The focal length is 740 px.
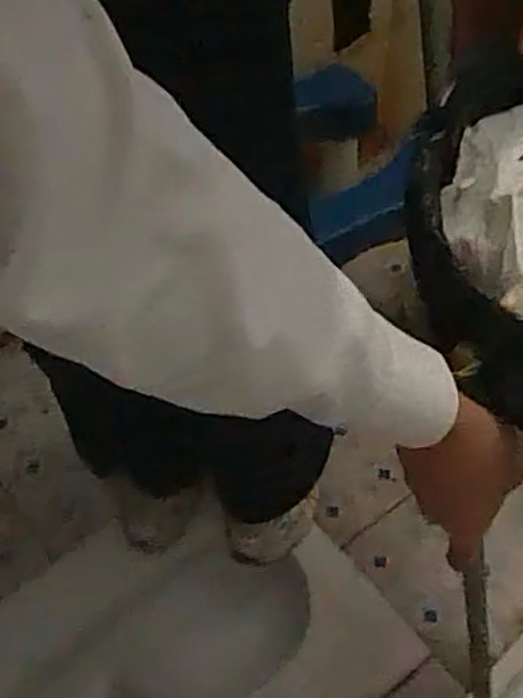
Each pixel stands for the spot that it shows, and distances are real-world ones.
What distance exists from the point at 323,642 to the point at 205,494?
0.24m

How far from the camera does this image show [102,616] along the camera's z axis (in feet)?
3.21

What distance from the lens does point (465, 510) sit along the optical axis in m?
0.44

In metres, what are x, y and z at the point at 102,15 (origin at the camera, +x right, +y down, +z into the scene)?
(-0.054, -0.110, 0.272)

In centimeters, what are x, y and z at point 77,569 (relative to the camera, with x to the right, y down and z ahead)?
(-25.8, 31.4, 101.0)

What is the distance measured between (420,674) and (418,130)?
59.1 cm

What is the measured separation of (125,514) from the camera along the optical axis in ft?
3.20

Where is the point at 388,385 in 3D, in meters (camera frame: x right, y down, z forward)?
(0.063, 0.020, 0.369)

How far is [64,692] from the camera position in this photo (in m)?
0.91

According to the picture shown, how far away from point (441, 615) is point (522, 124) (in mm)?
664

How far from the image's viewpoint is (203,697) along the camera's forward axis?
87.8 cm

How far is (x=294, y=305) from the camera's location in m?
0.34

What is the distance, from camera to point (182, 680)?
90.3 centimetres

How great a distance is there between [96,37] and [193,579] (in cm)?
82.5

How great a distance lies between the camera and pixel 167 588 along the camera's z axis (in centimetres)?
98.5

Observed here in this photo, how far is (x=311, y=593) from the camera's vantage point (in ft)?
2.95
